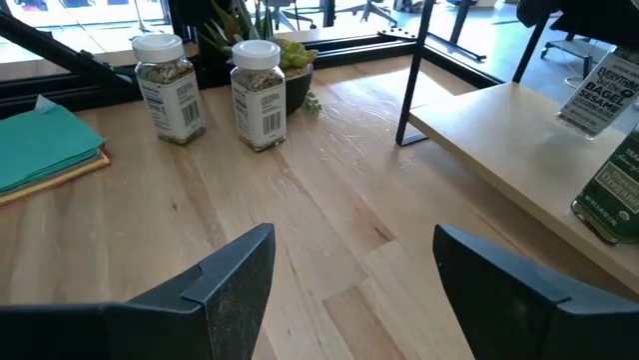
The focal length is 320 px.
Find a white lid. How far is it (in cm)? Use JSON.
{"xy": [256, 53], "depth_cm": 29.6}
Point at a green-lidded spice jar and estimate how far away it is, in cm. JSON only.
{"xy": [606, 201], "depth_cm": 22.6}
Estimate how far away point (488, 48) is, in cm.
300.0
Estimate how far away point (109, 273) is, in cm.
24.0
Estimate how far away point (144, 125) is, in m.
0.389
